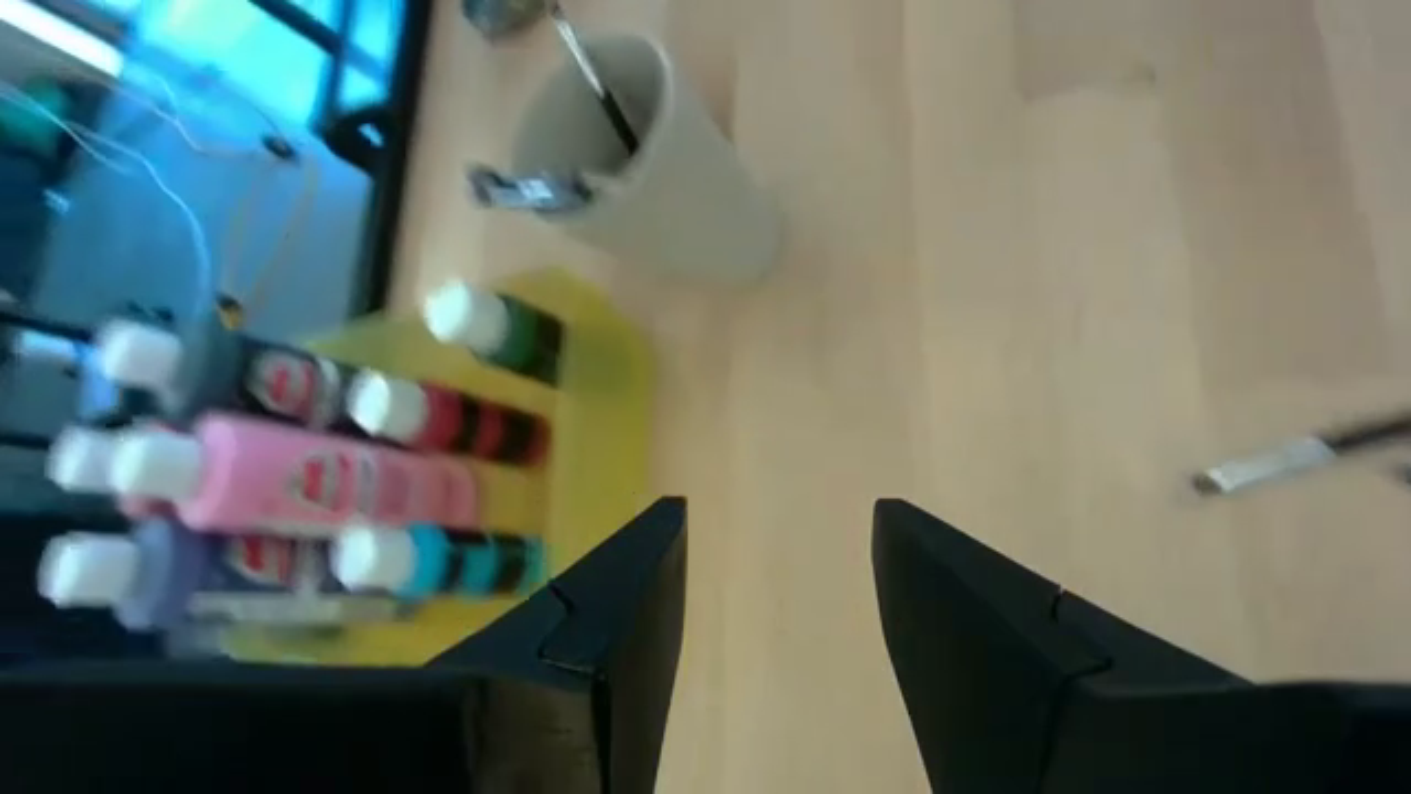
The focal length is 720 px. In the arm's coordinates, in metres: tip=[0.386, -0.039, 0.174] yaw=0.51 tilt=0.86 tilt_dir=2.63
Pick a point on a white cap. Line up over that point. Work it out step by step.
White cap: pixel (91, 561)
Going straight down, the gripper lands at: (1002, 607)
Error right in the picture ≈ -0.328 m
Error up in the picture ≈ 0.021 m
Picture right, in the arm's axes = (cos(yaw), sin(yaw)) = (cos(0.51), sin(0.51)) = (0.873, 0.488)
Picture up, in the arm's axes = (-sin(yaw), cos(yaw)) = (-0.488, 0.873)
Move = error right · picture right + error up · picture up = -0.328 · (0.873, 0.488) + 0.021 · (-0.488, 0.873) = (-0.297, -0.142) m
Target = tip + move = (0.386, -0.039) + (-0.297, -0.142) = (0.089, -0.181) m
Length of the move = √((-0.297)² + (-0.142)²) = 0.329 m
Lined up before the move (within 0.02 m)? 0.329 ≥ 0.02, so no
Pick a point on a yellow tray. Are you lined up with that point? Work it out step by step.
Yellow tray: pixel (565, 499)
Going straight down, the gripper lands at: (1002, 607)
Error right in the picture ≈ -0.153 m
Error up in the picture ≈ 0.046 m
Picture right, in the arm's axes = (cos(yaw), sin(yaw)) = (cos(0.51), sin(0.51)) = (0.873, 0.488)
Picture up, in the arm's axes = (-sin(yaw), cos(yaw)) = (-0.488, 0.873)
Move = error right · picture right + error up · picture up = -0.153 · (0.873, 0.488) + 0.046 · (-0.488, 0.873) = (-0.156, -0.035) m
Target = tip + move = (0.386, -0.039) + (-0.156, -0.035) = (0.230, -0.074) m
Length of the move = √((-0.156)² + (-0.035)²) = 0.160 m
Lined up (within 0.02 m)? 0.160 ≥ 0.02, so no
